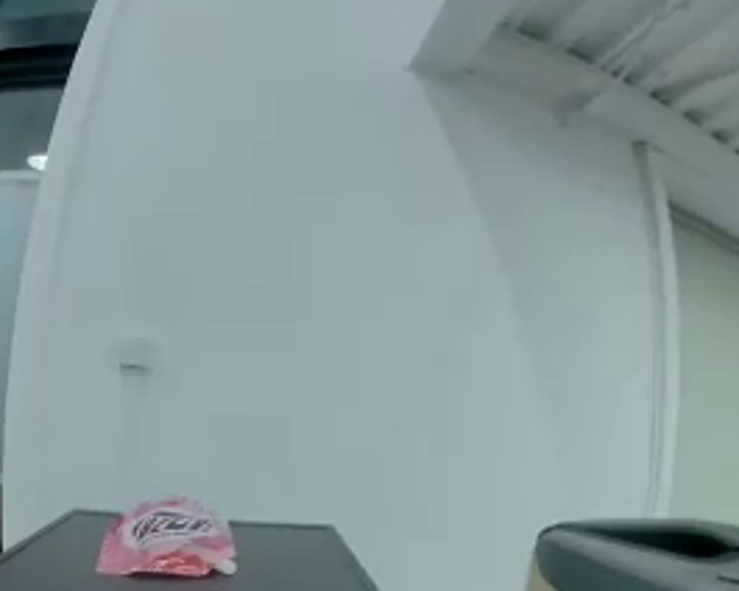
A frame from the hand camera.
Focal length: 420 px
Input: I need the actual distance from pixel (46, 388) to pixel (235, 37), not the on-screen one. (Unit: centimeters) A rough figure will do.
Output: 134cm
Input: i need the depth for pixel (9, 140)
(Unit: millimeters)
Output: 1499mm
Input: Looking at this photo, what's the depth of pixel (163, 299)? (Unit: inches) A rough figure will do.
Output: 44in
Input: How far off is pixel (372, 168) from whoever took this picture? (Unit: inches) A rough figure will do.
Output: 56in
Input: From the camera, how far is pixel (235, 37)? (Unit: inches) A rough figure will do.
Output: 56in
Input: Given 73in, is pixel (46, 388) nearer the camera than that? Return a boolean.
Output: True
